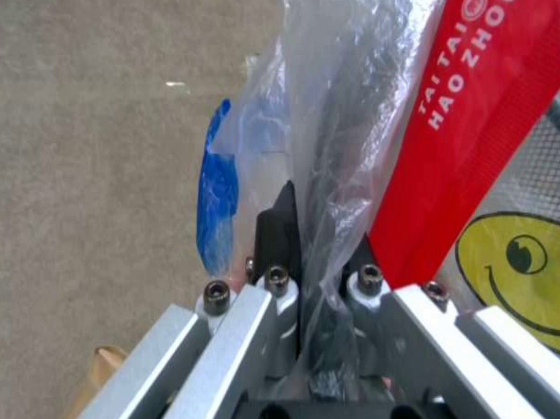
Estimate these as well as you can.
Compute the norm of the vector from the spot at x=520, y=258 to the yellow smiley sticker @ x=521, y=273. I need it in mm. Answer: 7 millimetres
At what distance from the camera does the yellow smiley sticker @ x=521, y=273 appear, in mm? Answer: 177 millimetres
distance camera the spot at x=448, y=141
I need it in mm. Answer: 81 millimetres
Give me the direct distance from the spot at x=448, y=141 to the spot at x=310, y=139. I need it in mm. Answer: 48 millimetres
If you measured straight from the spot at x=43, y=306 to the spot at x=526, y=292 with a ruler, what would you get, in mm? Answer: 540 millimetres
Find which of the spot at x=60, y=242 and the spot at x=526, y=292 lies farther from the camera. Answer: The spot at x=60, y=242
